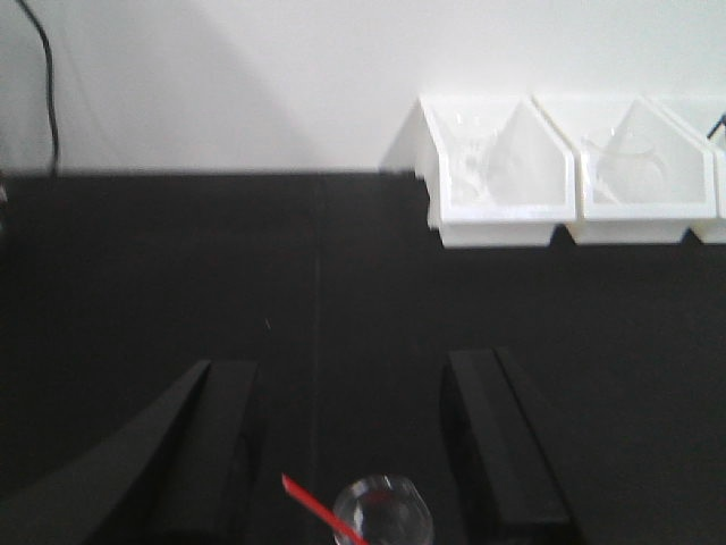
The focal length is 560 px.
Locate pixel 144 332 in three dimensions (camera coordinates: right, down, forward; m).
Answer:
(-0.203, 0.084, 0.555)

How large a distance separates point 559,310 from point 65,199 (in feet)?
2.099

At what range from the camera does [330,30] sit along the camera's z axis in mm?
722

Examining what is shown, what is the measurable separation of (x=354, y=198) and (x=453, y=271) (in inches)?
7.78

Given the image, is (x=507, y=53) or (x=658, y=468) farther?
(x=507, y=53)

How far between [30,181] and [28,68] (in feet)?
0.517

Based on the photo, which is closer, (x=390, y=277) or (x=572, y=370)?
(x=572, y=370)

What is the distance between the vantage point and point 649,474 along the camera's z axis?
437 mm

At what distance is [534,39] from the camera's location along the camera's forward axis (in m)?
0.739

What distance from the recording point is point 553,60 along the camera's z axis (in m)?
0.757

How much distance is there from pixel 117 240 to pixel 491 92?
0.530 meters

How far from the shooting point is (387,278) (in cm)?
62.6

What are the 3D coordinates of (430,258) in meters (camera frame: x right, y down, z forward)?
(0.094, 0.013, 0.656)

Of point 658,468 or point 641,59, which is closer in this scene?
point 658,468

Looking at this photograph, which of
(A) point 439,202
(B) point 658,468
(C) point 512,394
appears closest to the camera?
(C) point 512,394

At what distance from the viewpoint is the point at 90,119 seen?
778 mm

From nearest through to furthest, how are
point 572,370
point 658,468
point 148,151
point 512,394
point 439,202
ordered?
point 512,394 < point 658,468 < point 572,370 < point 439,202 < point 148,151

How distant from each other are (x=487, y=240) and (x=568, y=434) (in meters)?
0.593

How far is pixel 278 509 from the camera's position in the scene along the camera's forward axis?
1.344 ft

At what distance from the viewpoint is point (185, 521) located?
73 mm

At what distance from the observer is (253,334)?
55.4 centimetres

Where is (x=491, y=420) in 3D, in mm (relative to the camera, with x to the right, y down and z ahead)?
(23, 29, 93)

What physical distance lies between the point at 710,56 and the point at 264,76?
60.4 cm
